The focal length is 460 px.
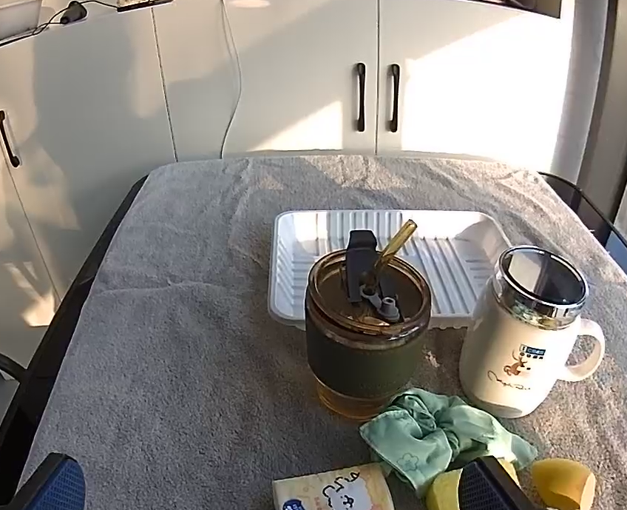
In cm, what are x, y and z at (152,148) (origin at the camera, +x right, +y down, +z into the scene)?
(-30.5, -21.5, 83.6)

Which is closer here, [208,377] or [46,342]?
[208,377]

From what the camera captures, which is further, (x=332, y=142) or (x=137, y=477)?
(x=332, y=142)

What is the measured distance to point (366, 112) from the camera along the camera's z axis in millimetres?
821

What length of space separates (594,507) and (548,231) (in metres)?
0.410

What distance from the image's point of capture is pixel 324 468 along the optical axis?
31.0 cm

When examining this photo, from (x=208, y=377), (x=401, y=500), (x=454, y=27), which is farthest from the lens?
(x=454, y=27)

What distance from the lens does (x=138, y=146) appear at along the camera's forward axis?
2.732 ft

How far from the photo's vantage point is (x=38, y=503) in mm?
72

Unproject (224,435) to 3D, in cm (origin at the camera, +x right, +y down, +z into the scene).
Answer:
(-6.9, 14.0, 33.3)

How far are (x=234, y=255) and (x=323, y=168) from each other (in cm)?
27.2

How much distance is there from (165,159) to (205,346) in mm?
554

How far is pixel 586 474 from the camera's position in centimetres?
25.8

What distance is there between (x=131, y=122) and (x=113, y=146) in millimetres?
66

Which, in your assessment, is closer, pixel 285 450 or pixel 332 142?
pixel 285 450

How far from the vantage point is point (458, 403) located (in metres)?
0.314

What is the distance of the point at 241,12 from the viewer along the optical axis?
703mm

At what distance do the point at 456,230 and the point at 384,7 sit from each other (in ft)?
1.404

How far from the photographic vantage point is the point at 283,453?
12.61 inches

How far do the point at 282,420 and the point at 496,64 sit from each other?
2.467ft

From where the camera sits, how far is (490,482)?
91 millimetres

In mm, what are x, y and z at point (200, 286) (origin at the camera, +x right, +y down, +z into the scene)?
(-121, 33, 479)

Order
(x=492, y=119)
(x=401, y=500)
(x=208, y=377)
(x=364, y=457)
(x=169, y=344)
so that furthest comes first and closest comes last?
(x=492, y=119), (x=169, y=344), (x=208, y=377), (x=364, y=457), (x=401, y=500)
